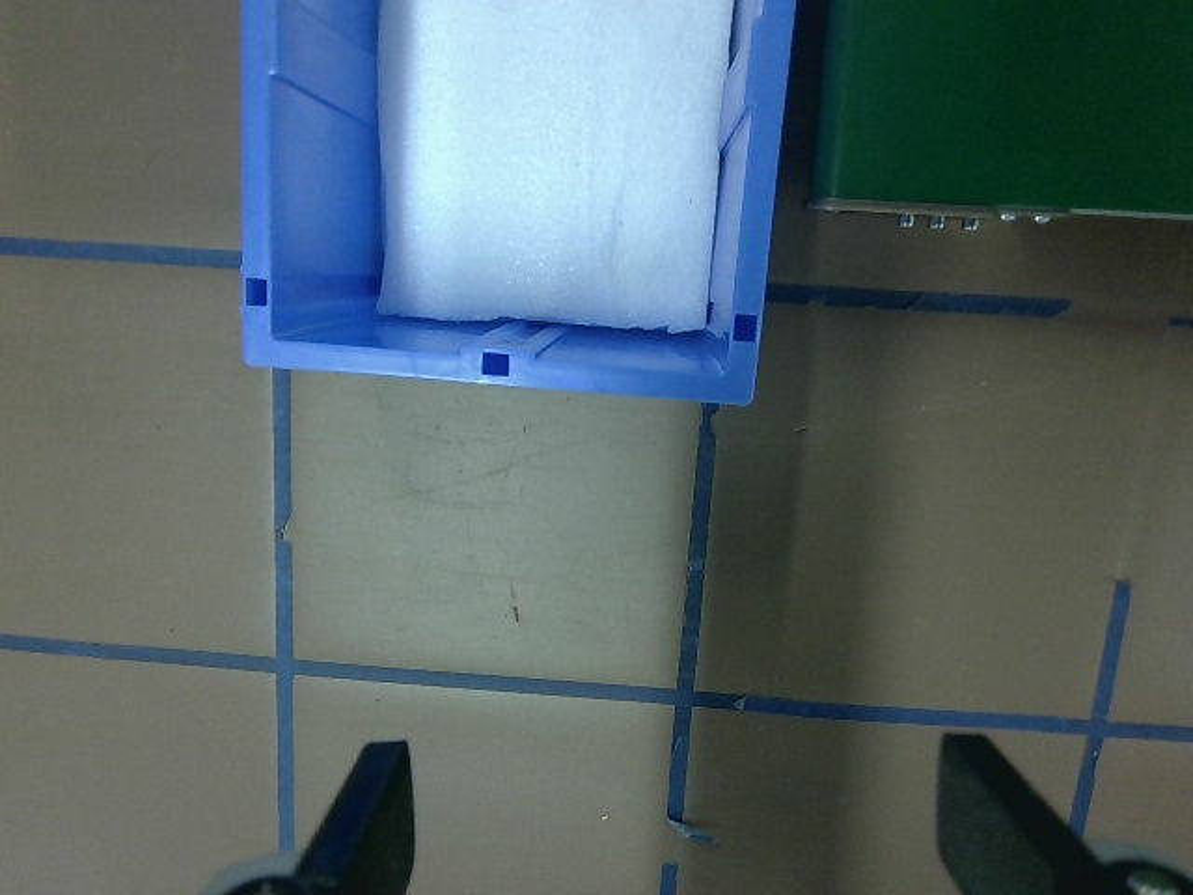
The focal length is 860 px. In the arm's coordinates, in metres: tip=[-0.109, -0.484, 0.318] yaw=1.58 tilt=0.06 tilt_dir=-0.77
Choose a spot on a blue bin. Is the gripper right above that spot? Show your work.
Blue bin: at (312, 159)
Going straight down, the gripper lands at: (653, 461)
Error right in the image: about -0.141 m
Error up in the image: about 0.147 m
Image right, in the arm's axes = (cos(yaw), sin(yaw)) = (cos(1.58), sin(1.58)) = (-0.009, 1.000)
Image up, in the arm's axes = (-sin(yaw), cos(yaw)) = (-1.000, -0.009)
Move = error right * image right + error up * image up = -0.141 * (-0.009, 1.000) + 0.147 * (-1.000, -0.009) = (-0.146, -0.142) m
Target = tip + move = (-0.109, -0.484) + (-0.146, -0.142) = (-0.255, -0.626) m
Distance to move = sqrt((-0.146)^2 + (-0.142)^2) = 0.204 m
Lined up (within 0.02 m)? 0.204 >= 0.02, so no
